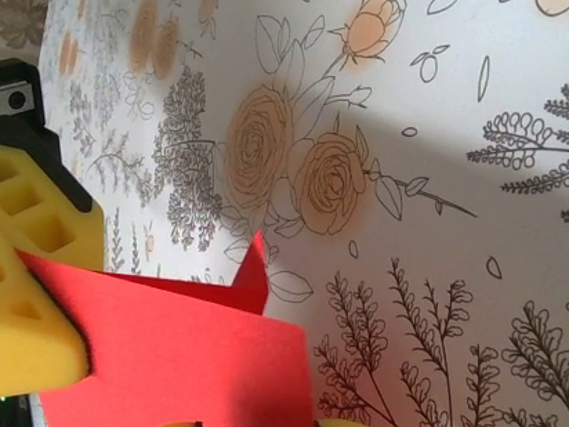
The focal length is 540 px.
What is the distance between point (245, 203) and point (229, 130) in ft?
0.100

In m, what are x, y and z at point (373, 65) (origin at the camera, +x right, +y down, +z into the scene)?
(0.021, -0.035, 0.132)

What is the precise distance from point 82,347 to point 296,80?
0.308 feet

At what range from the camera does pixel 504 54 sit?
0.103m

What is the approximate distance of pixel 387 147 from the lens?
0.409 feet

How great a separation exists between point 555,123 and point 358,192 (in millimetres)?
48

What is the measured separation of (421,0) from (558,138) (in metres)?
0.048

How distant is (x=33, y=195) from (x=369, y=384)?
94mm

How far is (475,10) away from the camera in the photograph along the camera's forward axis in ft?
0.359

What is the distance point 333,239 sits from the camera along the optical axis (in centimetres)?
13.7

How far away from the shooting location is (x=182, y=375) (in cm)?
9.9

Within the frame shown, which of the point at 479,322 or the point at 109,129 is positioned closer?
the point at 479,322

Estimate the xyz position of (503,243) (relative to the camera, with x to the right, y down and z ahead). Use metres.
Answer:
(0.039, 0.005, 0.098)

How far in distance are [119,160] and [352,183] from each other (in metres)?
0.194

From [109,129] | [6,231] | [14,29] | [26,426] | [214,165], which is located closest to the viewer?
[6,231]

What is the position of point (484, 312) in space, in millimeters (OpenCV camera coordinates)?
(36, 18, 99)

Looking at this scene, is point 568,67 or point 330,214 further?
point 330,214

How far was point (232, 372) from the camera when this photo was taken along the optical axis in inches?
3.54

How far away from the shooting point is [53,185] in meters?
0.136

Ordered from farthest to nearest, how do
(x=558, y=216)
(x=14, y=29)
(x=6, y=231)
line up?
(x=14, y=29), (x=6, y=231), (x=558, y=216)

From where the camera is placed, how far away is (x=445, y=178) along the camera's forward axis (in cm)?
11.0

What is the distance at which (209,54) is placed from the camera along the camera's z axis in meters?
0.211

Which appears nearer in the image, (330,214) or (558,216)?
(558,216)
